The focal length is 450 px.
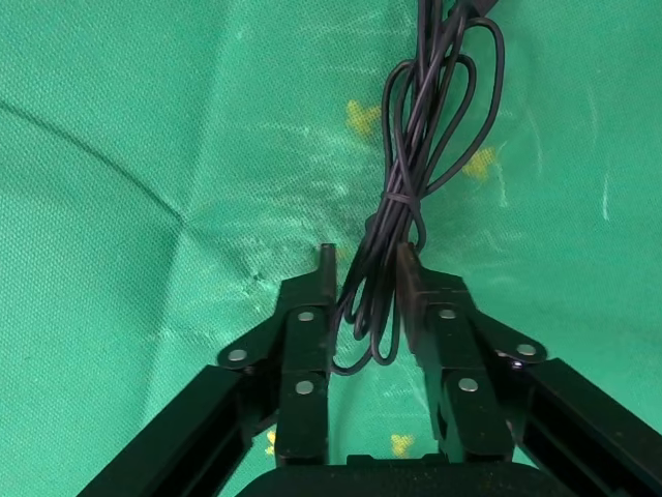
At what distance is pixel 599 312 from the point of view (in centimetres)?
22.7

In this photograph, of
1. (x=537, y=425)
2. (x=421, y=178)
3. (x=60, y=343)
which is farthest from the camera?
(x=60, y=343)

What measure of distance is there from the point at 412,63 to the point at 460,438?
5.56 inches

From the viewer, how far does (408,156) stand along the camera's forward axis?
0.484 feet

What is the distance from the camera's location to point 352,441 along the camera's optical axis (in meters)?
0.212

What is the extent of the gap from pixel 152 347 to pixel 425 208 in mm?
125

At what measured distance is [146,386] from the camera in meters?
0.183

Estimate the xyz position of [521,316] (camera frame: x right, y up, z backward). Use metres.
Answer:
(0.093, -0.033, -0.217)

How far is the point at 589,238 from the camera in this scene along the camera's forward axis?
215 mm

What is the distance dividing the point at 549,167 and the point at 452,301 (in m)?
0.122

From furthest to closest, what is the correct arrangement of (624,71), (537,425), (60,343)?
1. (624,71)
2. (60,343)
3. (537,425)

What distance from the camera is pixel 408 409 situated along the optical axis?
21.5 cm

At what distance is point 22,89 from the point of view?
0.492ft

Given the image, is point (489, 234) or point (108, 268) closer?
point (108, 268)

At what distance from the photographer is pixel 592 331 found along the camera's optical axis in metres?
0.229

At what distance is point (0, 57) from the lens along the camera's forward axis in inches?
5.78

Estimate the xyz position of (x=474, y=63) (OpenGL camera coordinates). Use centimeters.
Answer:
(5.8, 7.5, -18.1)

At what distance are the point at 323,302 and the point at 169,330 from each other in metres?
0.092

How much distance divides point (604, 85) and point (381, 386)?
170 millimetres

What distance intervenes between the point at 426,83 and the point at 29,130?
133mm

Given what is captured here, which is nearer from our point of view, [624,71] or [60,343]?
[60,343]

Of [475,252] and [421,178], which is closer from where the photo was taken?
[421,178]

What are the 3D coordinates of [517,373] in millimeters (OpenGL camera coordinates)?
(39, -26, -92)
